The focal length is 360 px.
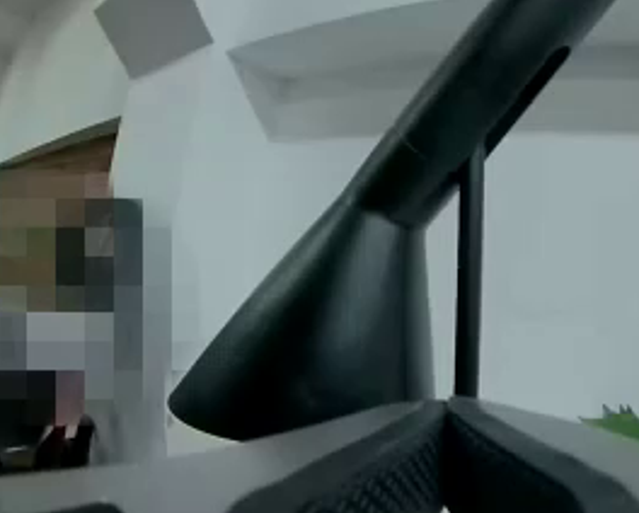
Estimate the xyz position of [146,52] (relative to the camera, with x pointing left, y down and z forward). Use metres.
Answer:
(0.440, -0.466, 0.816)

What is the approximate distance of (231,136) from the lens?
0.754m

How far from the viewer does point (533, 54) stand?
0.113m

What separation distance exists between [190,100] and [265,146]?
187 mm

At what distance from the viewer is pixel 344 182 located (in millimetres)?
687

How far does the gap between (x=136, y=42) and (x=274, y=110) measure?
390mm

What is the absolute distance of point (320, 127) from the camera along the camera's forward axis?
2.412ft

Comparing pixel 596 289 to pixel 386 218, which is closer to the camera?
pixel 386 218

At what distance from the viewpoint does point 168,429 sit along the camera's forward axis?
71.5 centimetres

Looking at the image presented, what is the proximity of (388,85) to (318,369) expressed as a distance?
2.026 feet

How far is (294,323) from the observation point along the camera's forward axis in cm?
15.9

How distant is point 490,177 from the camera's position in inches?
20.00

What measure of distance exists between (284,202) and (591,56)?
640 millimetres

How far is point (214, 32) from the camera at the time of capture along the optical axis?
0.677 meters

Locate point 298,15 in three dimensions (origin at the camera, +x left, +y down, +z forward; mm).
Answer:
(57, -407, 570)

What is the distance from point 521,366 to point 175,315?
0.611 metres

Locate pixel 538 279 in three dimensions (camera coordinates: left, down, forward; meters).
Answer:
(-0.306, 0.039, 0.457)

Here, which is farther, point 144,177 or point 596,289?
point 144,177

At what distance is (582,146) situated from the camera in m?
0.416

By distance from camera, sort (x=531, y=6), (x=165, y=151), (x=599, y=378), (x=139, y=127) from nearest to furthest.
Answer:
1. (x=531, y=6)
2. (x=599, y=378)
3. (x=165, y=151)
4. (x=139, y=127)

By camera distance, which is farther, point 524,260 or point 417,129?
point 524,260

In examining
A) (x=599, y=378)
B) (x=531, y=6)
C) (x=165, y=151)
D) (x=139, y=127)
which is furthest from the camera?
(x=139, y=127)

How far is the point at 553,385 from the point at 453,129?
47.3 centimetres
